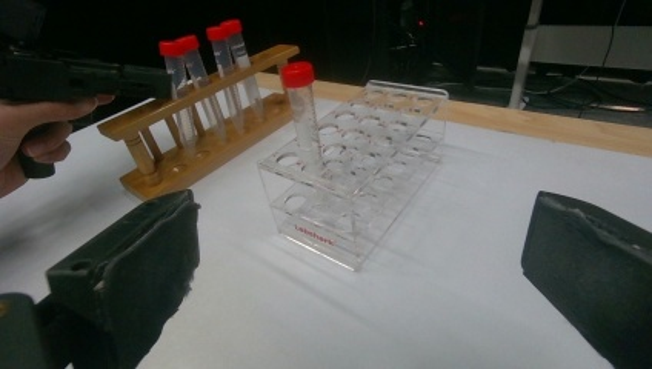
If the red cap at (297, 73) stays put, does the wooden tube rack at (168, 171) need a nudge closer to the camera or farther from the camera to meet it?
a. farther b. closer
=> b. closer
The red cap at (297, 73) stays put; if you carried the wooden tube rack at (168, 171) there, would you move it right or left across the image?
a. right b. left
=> a. right
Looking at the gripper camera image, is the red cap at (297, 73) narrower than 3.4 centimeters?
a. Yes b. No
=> a. Yes
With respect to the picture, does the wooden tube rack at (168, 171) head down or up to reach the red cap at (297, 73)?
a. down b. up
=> b. up
